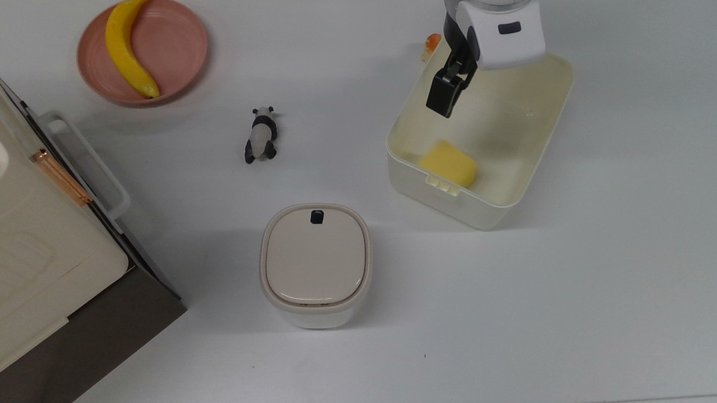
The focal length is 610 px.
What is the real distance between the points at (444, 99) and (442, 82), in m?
0.03
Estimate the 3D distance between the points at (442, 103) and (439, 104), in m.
0.005
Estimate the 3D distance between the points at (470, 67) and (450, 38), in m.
0.05
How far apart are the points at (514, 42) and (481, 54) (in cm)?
3.2
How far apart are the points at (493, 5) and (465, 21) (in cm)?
3.2
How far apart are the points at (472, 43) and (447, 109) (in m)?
0.13
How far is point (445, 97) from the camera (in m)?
0.68
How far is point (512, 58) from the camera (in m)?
0.57
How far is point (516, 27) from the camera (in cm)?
57.2
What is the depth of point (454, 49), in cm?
65.8
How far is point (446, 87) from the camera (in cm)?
66.9
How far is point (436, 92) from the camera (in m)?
0.68
